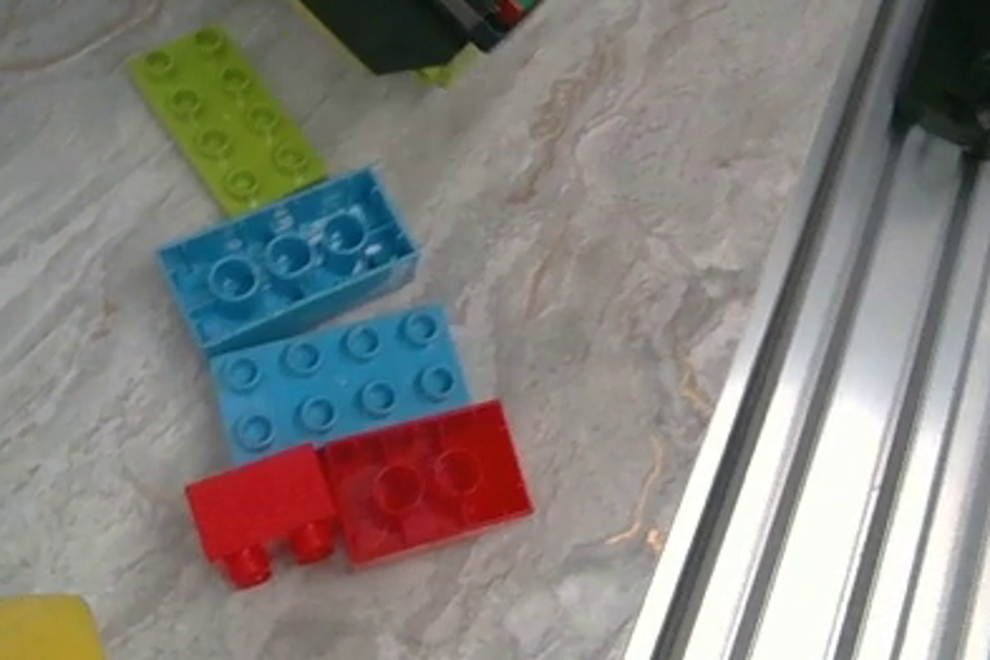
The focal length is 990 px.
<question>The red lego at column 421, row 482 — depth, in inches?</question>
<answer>10.0 inches.</answer>
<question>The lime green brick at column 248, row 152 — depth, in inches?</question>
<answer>11.6 inches.</answer>
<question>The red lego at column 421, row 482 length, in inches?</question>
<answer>1.8 inches.</answer>
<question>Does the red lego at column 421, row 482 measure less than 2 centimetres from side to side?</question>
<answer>No.</answer>
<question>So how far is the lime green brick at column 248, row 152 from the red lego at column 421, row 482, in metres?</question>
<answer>0.114 metres.</answer>
